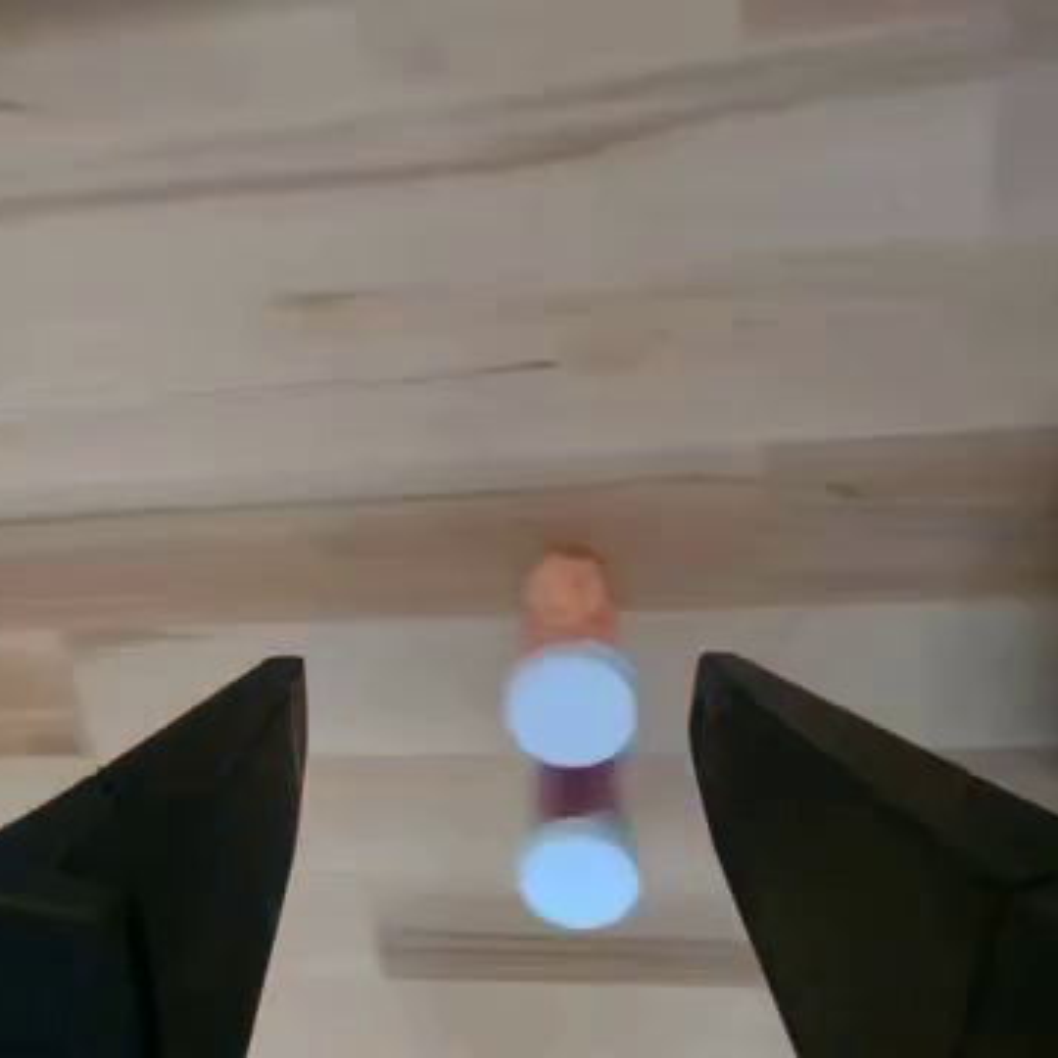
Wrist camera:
To fit around the white cap at column 568, row 695, the fingers should spread 2.6 centimetres.
Looking through the camera, the white cap at column 568, row 695 is about 19.4 centimetres away.
